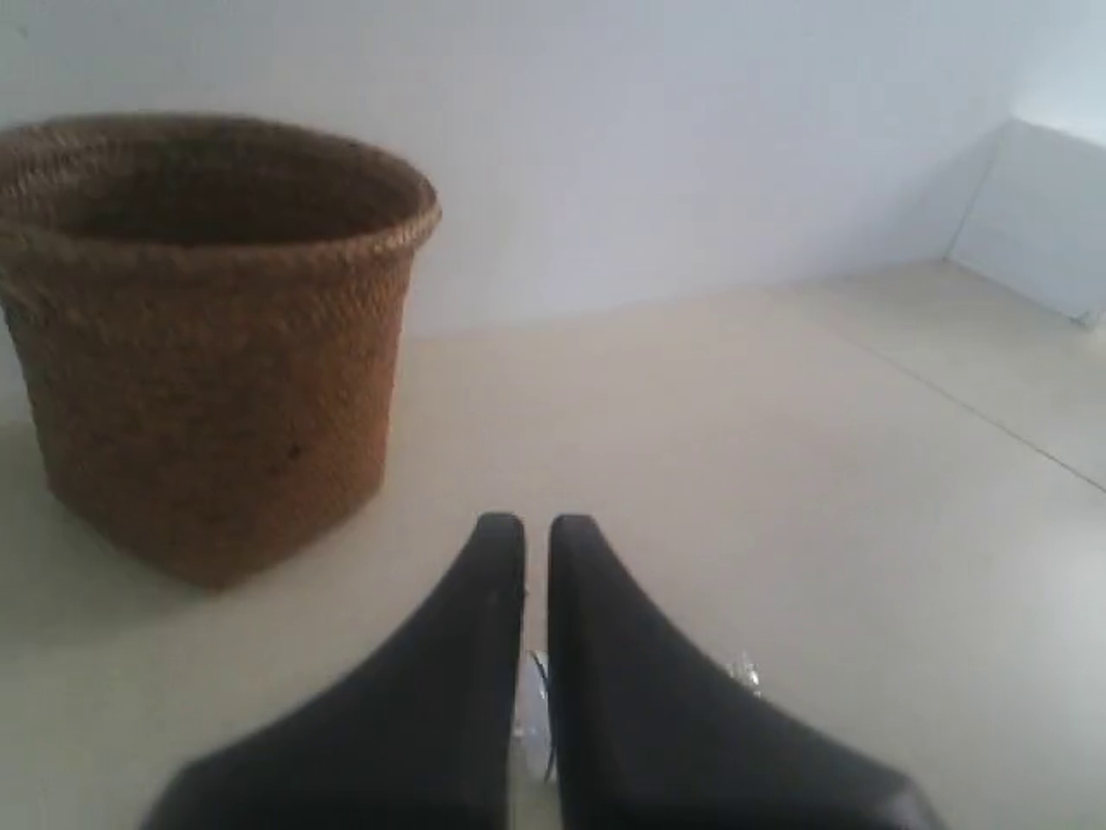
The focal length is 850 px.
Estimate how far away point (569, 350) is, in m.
0.828
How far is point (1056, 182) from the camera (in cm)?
106.6
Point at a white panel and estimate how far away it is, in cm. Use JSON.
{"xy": [1037, 206], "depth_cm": 109.0}
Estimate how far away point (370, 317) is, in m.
0.476
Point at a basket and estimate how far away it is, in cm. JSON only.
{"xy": [209, 344], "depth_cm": 43.1}
